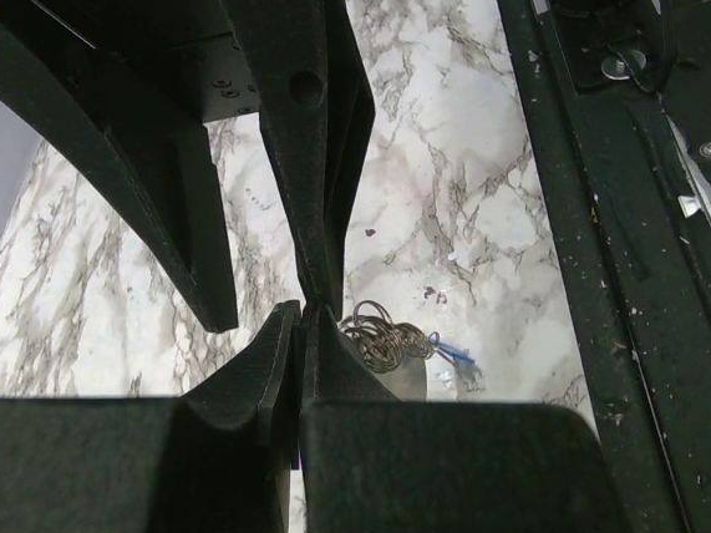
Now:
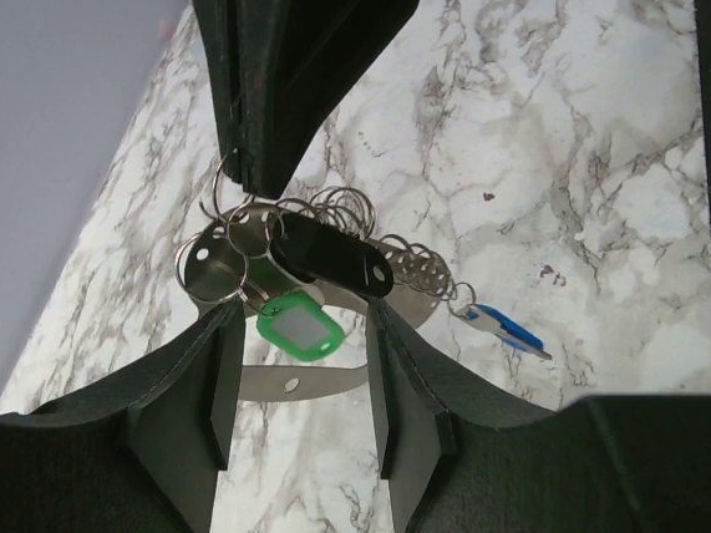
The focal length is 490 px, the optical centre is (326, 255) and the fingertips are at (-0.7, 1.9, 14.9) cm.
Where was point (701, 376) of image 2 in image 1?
[566, 361]
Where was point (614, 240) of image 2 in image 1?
[480, 255]
